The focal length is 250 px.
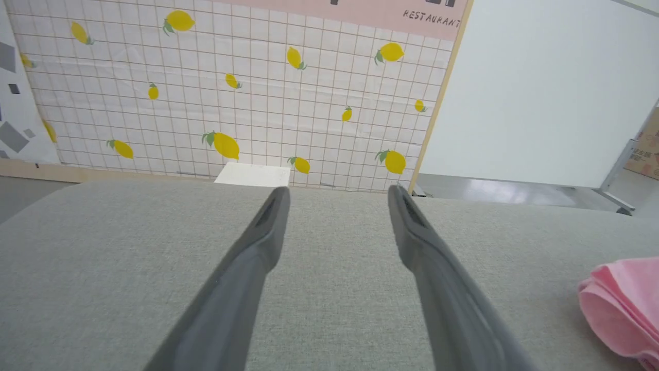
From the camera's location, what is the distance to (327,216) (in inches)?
12.79

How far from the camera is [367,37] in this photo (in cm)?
71.2

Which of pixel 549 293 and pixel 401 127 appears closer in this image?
pixel 549 293

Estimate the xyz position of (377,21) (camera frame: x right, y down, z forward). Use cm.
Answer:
(13.4, -43.1, 69.5)

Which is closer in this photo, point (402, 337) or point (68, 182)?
point (402, 337)

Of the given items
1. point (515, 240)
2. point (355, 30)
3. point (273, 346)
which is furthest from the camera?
point (355, 30)

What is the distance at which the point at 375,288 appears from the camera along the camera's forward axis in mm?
229

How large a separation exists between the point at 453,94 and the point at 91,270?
1109 millimetres

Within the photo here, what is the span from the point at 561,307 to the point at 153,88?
0.98m

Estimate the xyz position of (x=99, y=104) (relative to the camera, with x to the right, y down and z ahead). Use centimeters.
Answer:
(-70.6, -21.9, 74.4)

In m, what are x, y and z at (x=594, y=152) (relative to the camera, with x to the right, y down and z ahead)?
(1.290, -0.113, 1.165)

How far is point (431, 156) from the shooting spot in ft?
3.63

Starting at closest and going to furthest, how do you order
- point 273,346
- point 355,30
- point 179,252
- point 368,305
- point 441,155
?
point 273,346 < point 368,305 < point 179,252 < point 355,30 < point 441,155

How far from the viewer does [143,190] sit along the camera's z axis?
337 mm

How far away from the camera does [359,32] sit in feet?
2.31

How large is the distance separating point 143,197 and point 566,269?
0.53 m

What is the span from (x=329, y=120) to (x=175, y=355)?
2.632 ft

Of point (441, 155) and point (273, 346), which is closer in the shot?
point (273, 346)

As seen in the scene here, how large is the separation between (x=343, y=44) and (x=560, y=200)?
1410 millimetres

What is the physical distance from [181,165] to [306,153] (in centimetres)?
43.3

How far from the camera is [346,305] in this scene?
0.694ft

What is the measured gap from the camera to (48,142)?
79.2 cm

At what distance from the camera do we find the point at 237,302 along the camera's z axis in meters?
0.07
